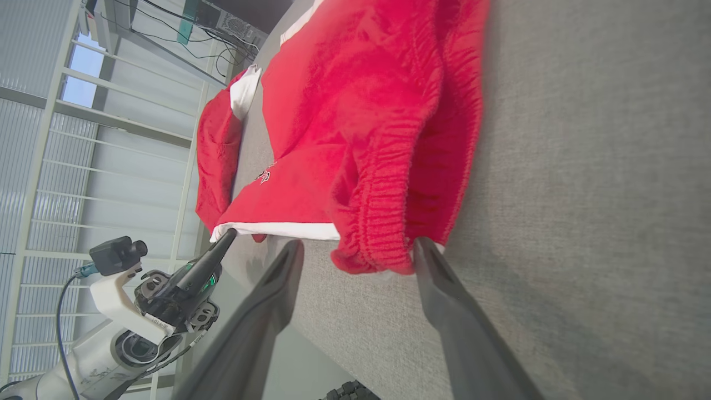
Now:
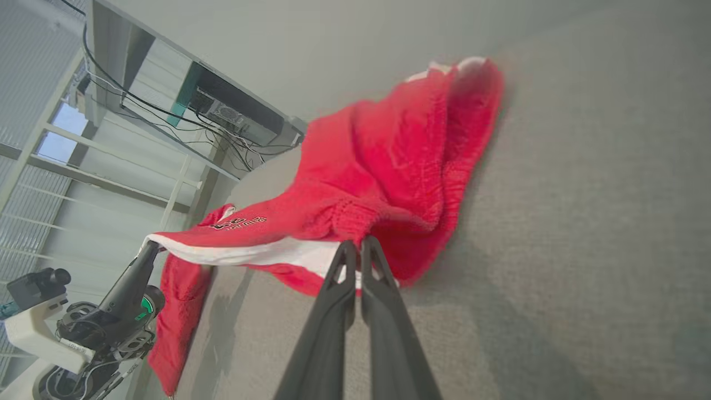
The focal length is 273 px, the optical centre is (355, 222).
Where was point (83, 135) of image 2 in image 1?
[100, 74]
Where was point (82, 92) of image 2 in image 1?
[91, 12]
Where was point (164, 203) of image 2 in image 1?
[188, 142]
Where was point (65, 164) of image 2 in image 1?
[90, 108]
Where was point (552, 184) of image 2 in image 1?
out of view
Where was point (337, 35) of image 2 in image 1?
out of view
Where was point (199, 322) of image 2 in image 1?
[240, 163]
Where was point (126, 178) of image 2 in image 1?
[148, 119]
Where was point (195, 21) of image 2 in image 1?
out of view
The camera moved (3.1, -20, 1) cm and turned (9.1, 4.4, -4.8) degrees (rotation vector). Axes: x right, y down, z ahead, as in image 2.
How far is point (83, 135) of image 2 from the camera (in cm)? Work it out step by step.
In image 1: (100, 74)
Lens distortion: too large to triangulate
Depth by eye ≈ 134.4 cm
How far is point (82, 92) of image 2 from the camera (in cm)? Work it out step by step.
In image 1: (91, 12)
Lens distortion: too large to triangulate
Depth by eye ≈ 87.8 cm
